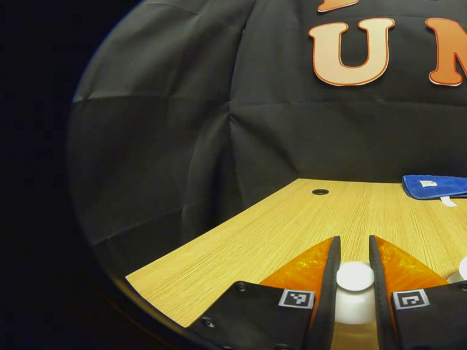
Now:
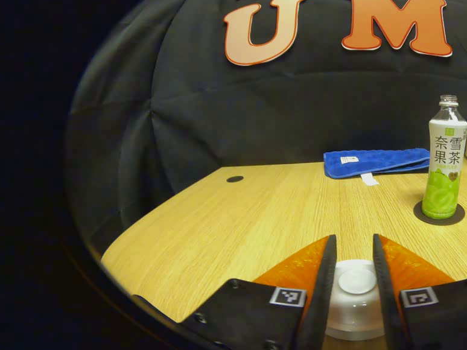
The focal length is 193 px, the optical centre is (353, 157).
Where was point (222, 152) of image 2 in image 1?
[302, 165]
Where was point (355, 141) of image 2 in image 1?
[430, 167]
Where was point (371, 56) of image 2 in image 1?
[453, 91]
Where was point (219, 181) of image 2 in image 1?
[305, 192]
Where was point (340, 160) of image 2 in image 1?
[420, 183]
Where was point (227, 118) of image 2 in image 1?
[313, 133]
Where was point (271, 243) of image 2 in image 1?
hidden
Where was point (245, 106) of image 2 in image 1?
[334, 124]
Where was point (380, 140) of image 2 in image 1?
[453, 167]
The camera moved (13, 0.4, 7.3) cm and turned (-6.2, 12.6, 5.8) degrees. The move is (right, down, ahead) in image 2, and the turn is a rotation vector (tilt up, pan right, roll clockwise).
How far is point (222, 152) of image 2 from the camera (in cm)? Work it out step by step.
Match in image 1: (302, 165)
Lens distortion: too large to triangulate
Depth by eye ≈ 59.7 cm
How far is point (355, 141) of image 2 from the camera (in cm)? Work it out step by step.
Match in image 1: (430, 167)
Lens distortion: too large to triangulate
Depth by eye ≈ 64.4 cm
